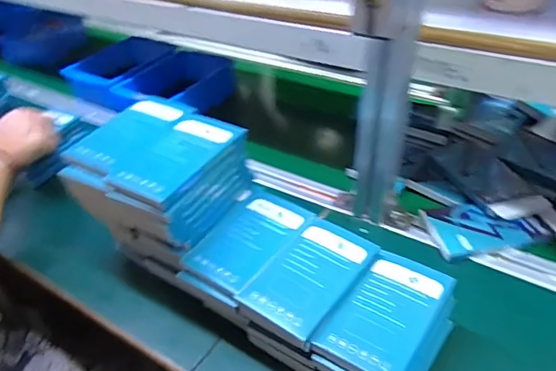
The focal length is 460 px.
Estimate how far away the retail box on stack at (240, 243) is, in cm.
48.5
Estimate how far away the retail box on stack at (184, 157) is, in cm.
46.8
